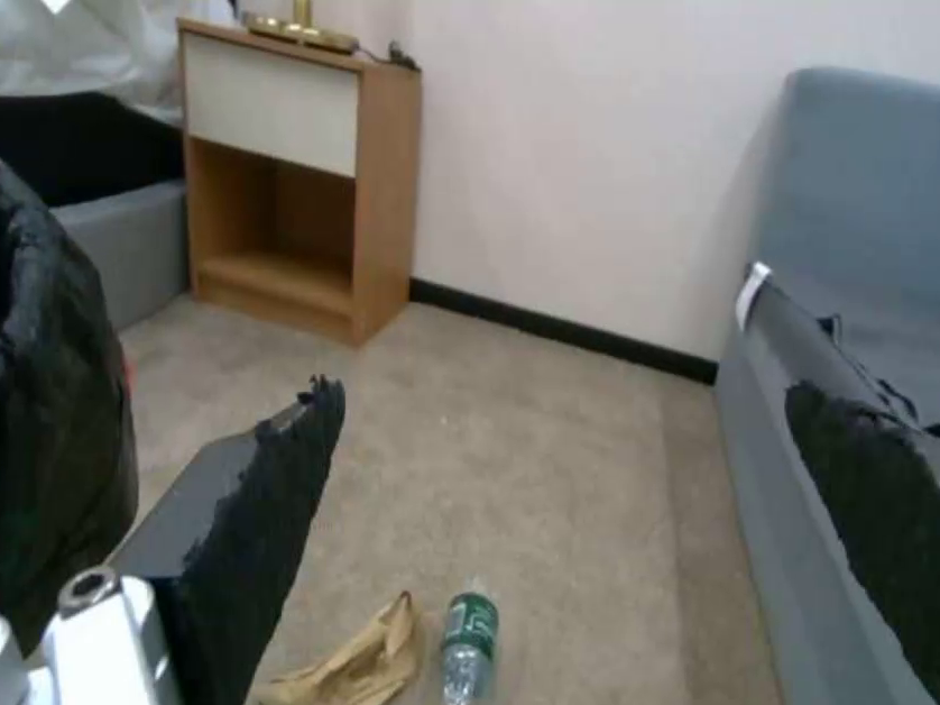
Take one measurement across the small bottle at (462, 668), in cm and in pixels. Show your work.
Physical size ≈ 5.2 cm
Edge pixels: (442, 666), (492, 671)
Apparent size = √((492 − 442)² + (671 − 666)²) = 50 px
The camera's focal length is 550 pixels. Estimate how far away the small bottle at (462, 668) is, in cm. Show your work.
Distance = focal length × physical size ÷ apparent size = 550 × 5.2 ÷ 50 = 57.2 cm
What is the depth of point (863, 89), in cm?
104.4
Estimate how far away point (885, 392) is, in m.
0.534
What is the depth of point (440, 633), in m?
0.649
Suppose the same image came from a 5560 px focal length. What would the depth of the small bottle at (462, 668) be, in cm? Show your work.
Distance = focal length × physical size ÷ apparent size = 5560 × 5.2 ÷ 50 = 578.2 cm
